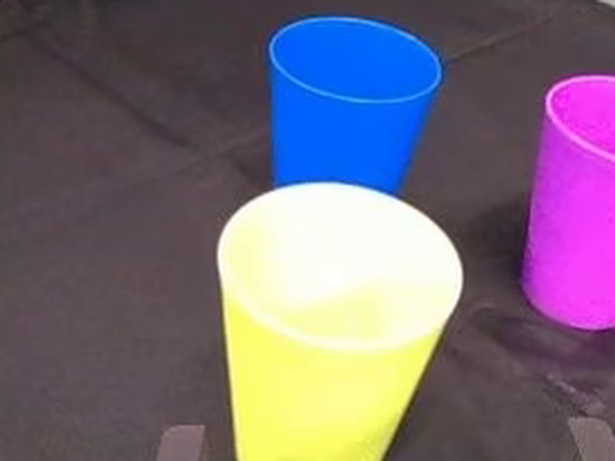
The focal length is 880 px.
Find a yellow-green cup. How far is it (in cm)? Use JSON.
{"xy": [344, 281], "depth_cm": 26.6}
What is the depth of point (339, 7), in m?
0.547
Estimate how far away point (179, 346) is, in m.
0.304
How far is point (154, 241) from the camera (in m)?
0.347
